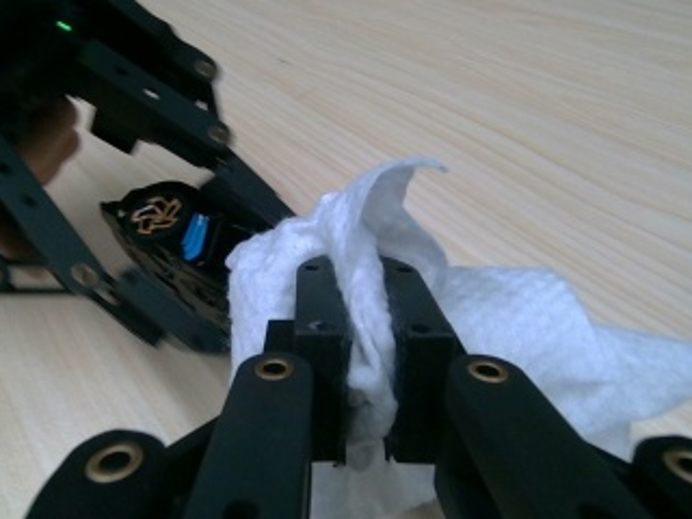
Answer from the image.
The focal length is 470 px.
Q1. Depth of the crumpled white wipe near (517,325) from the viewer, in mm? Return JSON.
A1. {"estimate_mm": 109}

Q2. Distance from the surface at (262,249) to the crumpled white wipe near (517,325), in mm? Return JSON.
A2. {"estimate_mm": 62}

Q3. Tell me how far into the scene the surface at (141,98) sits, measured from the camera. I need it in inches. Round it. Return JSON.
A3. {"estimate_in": 5}

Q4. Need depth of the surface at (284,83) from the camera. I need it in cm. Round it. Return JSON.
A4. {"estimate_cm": 31}

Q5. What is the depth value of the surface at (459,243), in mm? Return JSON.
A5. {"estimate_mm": 217}

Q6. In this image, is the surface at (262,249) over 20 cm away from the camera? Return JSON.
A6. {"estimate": false}

